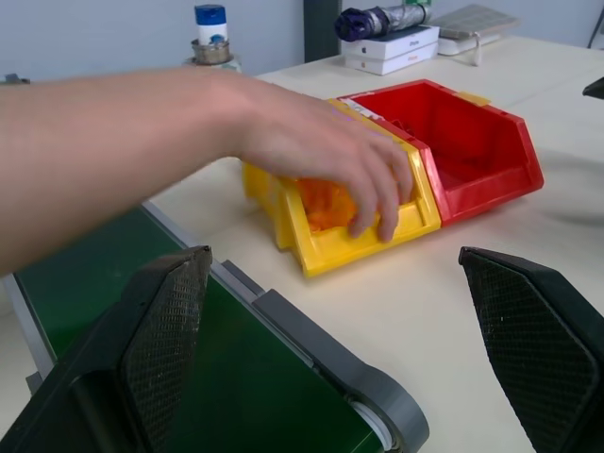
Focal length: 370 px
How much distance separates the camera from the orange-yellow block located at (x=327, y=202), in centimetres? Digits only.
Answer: 32.6
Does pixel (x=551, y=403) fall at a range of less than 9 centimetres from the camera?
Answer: yes
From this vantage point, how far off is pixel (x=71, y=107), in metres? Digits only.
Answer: 0.164
